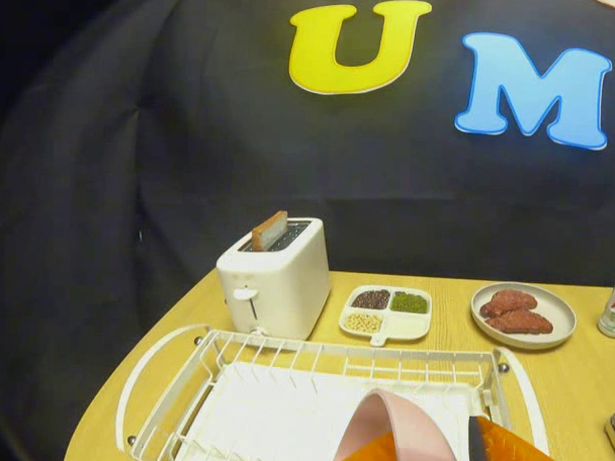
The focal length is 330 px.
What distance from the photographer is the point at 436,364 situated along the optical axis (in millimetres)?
406

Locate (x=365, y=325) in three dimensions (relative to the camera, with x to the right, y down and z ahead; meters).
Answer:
(0.092, 0.178, 0.522)

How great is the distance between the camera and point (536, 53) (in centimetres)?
52.1

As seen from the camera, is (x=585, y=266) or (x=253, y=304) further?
(x=585, y=266)

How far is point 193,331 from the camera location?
0.598m

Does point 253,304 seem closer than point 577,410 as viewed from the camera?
No

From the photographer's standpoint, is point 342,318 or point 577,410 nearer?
point 577,410

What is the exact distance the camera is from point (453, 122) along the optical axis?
63.7cm

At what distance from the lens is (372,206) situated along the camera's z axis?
74.6 centimetres

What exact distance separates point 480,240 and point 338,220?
1.107 ft

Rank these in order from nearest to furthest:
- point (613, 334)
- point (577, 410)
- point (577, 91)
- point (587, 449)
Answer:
point (587, 449)
point (577, 410)
point (613, 334)
point (577, 91)

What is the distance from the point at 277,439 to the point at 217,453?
0.277 feet

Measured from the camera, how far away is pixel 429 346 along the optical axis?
0.464 meters

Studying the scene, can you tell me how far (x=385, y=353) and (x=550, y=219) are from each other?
552 millimetres

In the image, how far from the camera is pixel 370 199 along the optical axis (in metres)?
0.744

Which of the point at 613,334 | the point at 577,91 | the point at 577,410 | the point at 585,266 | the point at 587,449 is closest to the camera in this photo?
the point at 587,449

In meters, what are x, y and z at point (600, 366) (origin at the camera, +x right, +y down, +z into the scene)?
(0.429, 0.232, 0.312)

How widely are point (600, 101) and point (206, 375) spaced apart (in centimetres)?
98.8

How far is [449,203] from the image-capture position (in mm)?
686

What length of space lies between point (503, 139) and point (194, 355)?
726 millimetres

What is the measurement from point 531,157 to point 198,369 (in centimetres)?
79.2

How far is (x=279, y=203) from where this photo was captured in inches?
32.12

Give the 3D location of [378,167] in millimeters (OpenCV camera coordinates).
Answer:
(148, -162, 718)
